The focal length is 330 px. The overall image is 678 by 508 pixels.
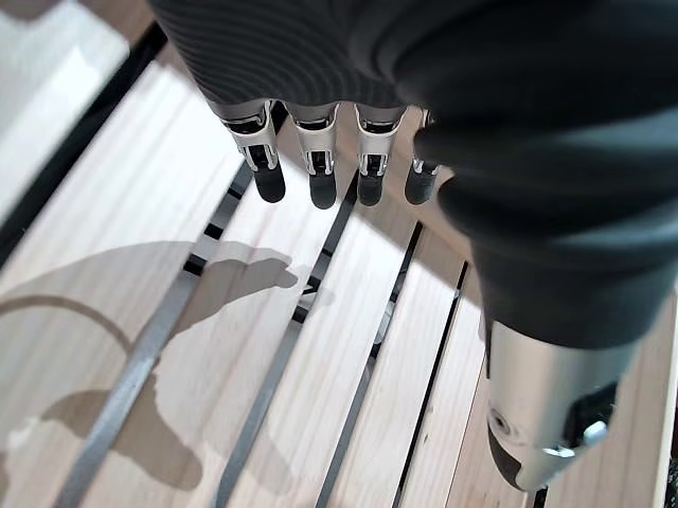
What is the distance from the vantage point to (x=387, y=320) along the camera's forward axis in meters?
0.317

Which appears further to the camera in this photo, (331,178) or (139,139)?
(139,139)

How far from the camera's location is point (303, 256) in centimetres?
26.8

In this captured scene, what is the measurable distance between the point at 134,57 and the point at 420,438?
39.0cm

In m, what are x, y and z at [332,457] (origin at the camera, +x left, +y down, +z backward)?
(0.012, 0.158, -0.284)

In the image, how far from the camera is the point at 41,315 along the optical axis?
0.604 ft

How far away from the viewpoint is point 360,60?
64 millimetres

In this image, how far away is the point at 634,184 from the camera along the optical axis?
0.175 feet

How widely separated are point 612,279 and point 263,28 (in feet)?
0.273

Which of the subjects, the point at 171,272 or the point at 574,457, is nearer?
the point at 574,457

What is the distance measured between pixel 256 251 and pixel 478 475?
294mm

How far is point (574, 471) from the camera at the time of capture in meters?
0.274

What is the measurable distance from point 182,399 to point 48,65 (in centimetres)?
21.3

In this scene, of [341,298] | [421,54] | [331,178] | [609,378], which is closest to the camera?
[421,54]

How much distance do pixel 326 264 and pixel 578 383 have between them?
0.708ft

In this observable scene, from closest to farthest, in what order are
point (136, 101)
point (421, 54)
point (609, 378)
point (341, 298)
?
point (421, 54) < point (609, 378) < point (136, 101) < point (341, 298)

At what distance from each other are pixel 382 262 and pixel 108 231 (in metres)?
0.212

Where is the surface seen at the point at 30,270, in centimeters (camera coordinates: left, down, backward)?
(17.3, -0.2, -18.1)

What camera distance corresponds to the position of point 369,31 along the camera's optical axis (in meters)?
0.056

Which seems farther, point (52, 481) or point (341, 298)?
point (341, 298)

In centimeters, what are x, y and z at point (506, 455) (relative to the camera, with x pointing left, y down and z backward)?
(-5.0, 5.7, -10.3)

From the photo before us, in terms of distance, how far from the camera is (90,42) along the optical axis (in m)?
0.194

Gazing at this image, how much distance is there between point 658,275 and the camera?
63 mm
